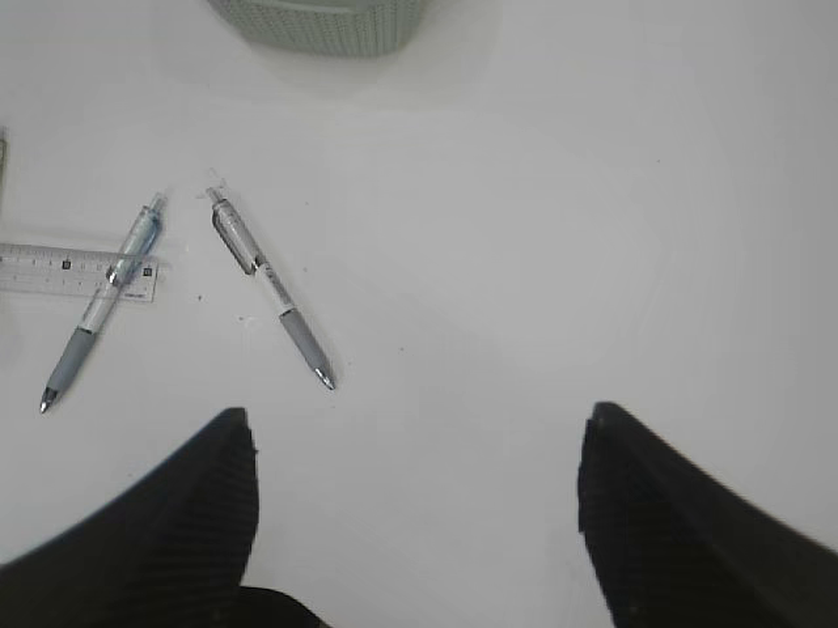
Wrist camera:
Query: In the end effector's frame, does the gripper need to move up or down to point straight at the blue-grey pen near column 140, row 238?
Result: down
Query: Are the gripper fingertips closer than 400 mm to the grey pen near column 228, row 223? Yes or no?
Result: Yes
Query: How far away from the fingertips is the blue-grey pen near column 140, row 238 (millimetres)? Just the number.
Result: 338
